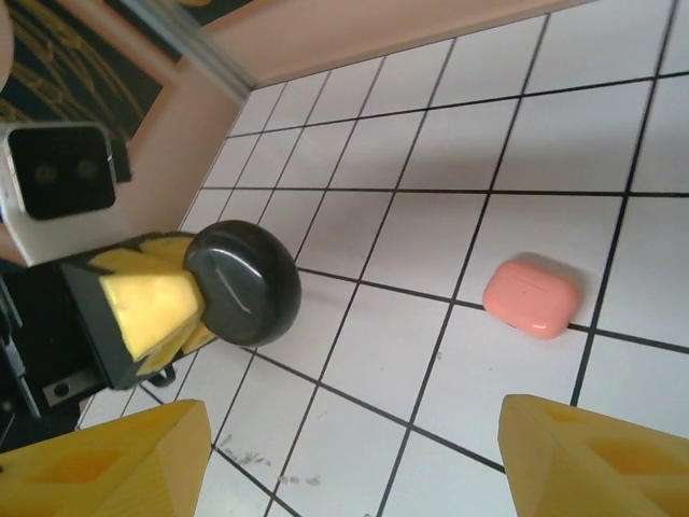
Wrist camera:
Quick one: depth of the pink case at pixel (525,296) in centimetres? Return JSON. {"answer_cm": 28.1}
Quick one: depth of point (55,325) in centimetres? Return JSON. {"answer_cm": 18.5}
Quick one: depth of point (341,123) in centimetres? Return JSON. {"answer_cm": 53.4}
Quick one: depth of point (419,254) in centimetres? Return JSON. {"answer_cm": 37.5}
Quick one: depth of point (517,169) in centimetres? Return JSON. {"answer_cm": 35.2}
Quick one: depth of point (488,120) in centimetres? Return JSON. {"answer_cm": 39.3}
